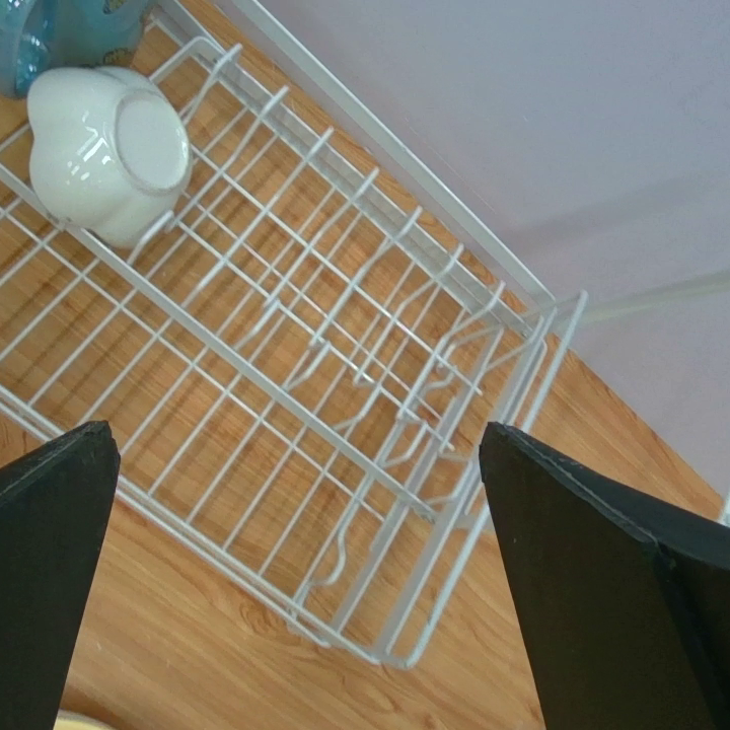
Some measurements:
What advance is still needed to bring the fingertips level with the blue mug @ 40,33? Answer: roughly 25.3 centimeters
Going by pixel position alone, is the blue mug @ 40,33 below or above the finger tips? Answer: above
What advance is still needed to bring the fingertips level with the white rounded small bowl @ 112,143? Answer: roughly 20.2 centimeters
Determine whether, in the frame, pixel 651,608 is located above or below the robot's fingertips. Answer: below
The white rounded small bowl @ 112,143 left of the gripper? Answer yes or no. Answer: yes
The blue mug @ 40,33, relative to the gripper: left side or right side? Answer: left
